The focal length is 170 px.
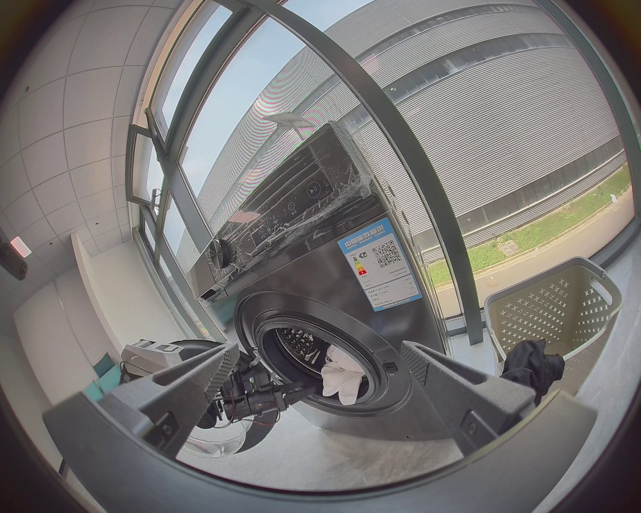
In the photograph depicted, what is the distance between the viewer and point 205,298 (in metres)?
0.446

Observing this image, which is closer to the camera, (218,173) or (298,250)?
(298,250)

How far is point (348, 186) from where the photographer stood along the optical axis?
17.2 centimetres

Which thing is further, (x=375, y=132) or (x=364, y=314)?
(x=375, y=132)

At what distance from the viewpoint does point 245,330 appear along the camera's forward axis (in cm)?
42.4

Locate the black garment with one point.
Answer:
[533,367]

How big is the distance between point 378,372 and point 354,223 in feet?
0.977

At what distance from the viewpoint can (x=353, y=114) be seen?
1.782 ft

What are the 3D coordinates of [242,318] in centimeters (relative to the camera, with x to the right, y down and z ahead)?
(-19.3, 15.5, 40.0)

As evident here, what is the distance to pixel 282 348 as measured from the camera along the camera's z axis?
0.504m

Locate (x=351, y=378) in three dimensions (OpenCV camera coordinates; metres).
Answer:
(0.087, 0.335, 0.413)

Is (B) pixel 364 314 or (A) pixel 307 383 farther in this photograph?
(A) pixel 307 383

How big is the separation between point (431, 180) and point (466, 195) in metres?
0.163

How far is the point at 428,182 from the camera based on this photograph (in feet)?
1.479

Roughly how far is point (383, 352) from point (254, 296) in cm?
26.7

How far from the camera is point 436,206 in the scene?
466 millimetres

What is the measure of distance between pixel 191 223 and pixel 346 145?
1561mm

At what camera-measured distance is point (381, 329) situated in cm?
24.1
